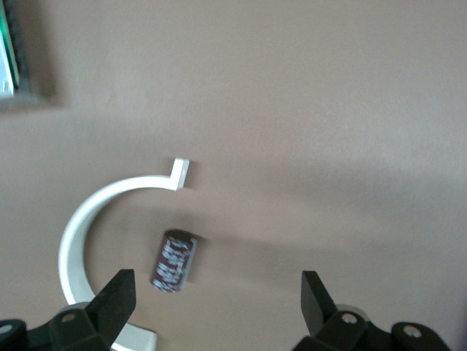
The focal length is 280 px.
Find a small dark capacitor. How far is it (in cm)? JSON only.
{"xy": [174, 260], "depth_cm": 24.1}
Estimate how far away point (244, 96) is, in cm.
24.5
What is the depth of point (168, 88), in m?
0.245
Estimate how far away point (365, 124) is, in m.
0.245
